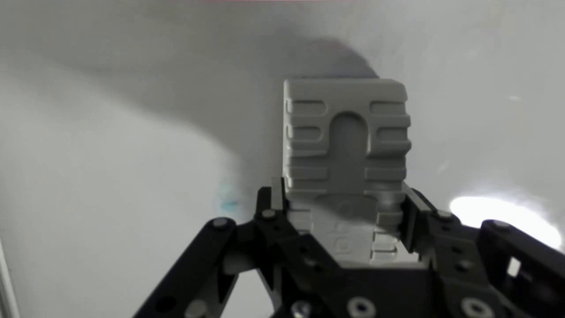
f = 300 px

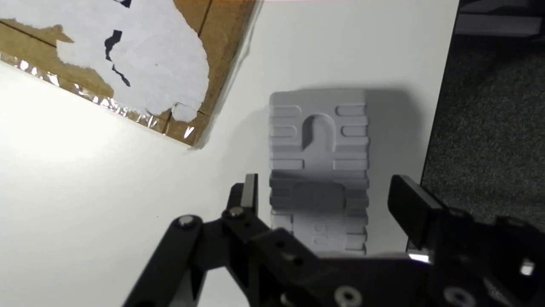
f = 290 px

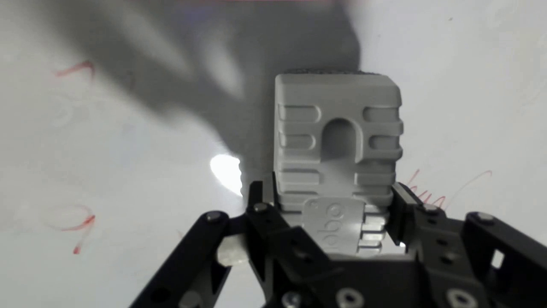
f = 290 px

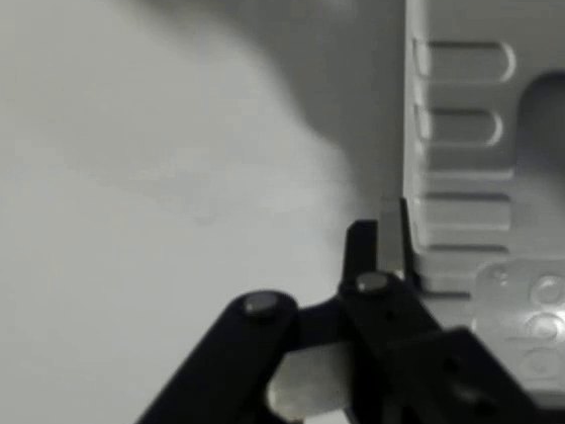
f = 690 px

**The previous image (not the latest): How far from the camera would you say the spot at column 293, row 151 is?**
5.3 in

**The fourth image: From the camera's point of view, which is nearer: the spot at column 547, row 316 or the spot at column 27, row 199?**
the spot at column 547, row 316

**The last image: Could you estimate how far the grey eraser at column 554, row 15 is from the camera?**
4.9 in

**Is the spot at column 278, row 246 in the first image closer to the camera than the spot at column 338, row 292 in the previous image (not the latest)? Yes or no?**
no

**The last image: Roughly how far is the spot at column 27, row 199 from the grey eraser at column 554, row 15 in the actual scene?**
6.8 in

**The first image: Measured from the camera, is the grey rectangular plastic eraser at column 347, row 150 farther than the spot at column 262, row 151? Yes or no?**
no

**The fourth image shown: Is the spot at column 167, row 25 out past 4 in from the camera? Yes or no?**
yes

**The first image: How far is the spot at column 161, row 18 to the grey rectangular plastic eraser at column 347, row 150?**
4.7 in

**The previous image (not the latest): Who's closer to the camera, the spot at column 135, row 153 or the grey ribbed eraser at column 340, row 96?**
the grey ribbed eraser at column 340, row 96

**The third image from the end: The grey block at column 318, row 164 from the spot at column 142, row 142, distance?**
5.4 in

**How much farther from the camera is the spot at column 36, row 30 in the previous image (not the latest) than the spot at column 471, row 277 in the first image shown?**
1.9 in

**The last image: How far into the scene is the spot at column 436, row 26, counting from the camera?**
5.1 in

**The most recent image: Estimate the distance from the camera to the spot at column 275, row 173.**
8.3 in

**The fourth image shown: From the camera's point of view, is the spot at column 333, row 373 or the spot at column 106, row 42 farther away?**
the spot at column 106, row 42

